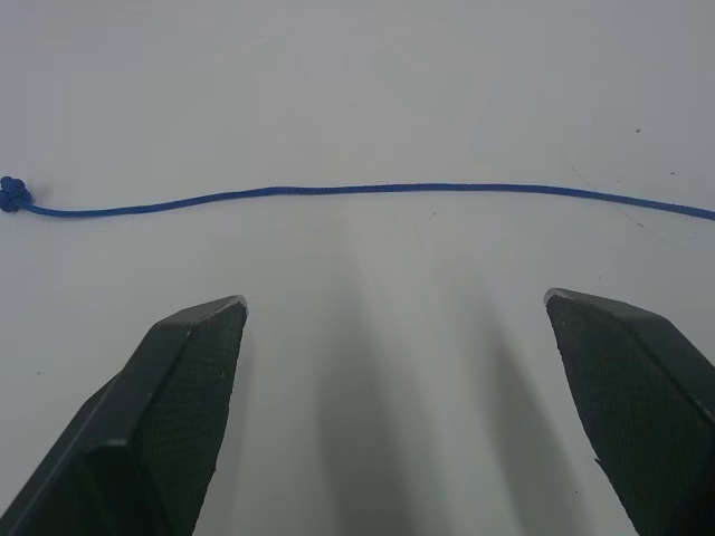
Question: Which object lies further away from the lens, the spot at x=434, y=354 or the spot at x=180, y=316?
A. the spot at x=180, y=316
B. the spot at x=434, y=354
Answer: B

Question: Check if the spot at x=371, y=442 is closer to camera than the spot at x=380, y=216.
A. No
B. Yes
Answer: B

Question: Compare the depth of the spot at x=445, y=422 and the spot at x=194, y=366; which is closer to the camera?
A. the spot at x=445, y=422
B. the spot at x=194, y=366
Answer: B

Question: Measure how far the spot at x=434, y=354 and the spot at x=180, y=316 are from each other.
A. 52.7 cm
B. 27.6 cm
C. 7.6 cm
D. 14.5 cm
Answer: C

